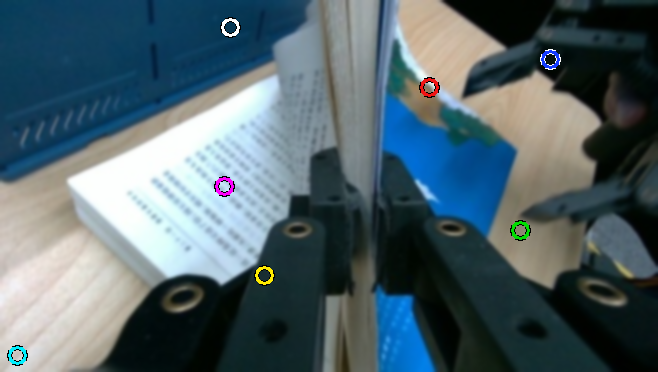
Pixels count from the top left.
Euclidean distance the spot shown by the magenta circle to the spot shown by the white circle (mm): 105
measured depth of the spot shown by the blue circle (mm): 186
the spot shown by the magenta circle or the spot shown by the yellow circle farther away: spot shown by the magenta circle
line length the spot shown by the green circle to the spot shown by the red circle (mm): 134
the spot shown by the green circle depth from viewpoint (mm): 267
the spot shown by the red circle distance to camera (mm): 260
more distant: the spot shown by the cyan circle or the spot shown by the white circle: spot shown by the white circle
